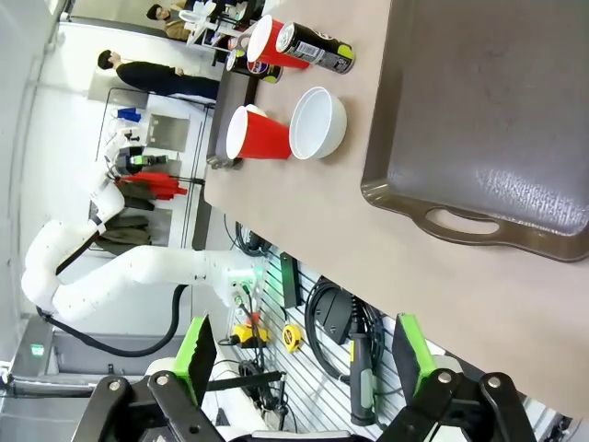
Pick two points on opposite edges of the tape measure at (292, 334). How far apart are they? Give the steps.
Actual span ≈ 7.0 cm
Opposite edges: (290, 324), (295, 351)
Span in pixels = sqrt((295 - 290)^2 + (351 - 324)^2) = 27 px
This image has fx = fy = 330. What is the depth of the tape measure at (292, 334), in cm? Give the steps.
Depth = focal length * actual span / span in pixels = 330 * 7.0 / 27 = 85.6 cm
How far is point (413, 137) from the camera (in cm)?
36.8
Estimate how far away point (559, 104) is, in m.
0.216
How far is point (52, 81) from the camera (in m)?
3.060
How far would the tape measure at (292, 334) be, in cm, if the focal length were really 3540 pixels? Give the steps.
Depth = focal length * actual span / span in pixels = 3540 * 7.0 / 27 = 917.8 cm
